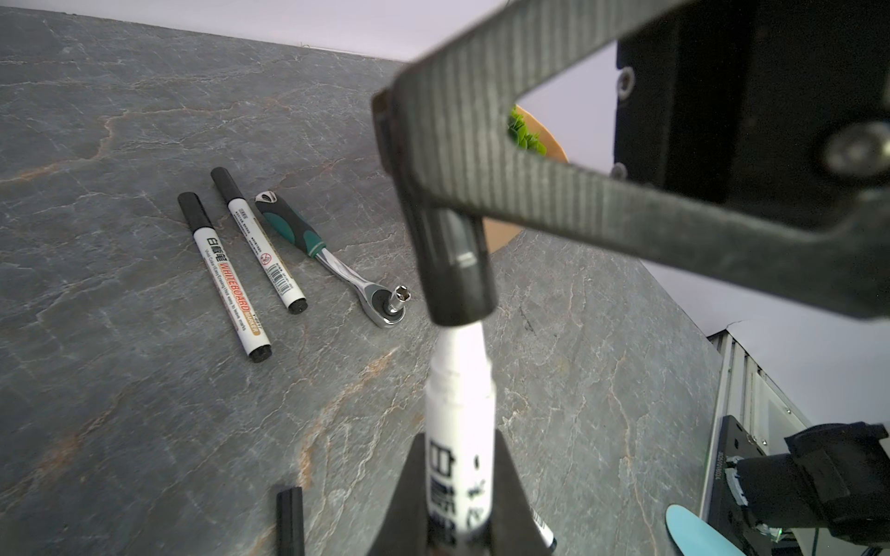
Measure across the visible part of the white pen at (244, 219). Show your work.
Actual span ≈ 14.0 cm
Edges: (213, 168), (301, 311)
Span in pixels = √((301 - 213)² + (311 - 168)²) = 168 px
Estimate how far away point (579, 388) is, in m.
0.338
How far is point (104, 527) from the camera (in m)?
0.148
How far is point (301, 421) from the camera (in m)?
0.207
